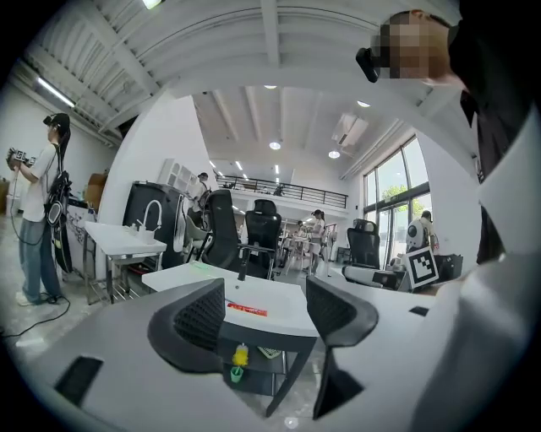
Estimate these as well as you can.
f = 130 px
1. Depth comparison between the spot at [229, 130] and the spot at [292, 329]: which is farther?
The spot at [229, 130]
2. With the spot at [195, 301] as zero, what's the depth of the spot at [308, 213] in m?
6.35 meters
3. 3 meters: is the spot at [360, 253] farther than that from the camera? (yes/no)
No
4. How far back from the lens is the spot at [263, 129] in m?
6.02 meters
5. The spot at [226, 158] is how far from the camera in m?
6.92 meters
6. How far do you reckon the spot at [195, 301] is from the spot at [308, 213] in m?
6.69 meters
